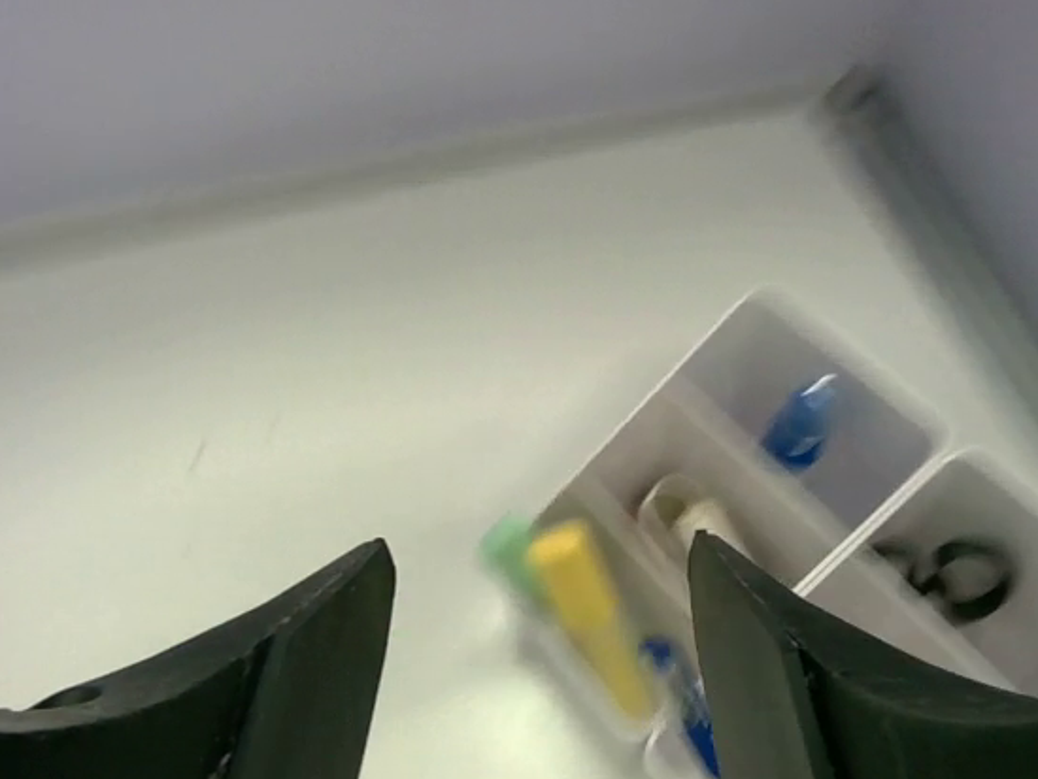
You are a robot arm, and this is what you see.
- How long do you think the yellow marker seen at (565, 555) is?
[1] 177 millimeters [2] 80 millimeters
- 2
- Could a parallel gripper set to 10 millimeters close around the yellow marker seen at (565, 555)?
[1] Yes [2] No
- 2
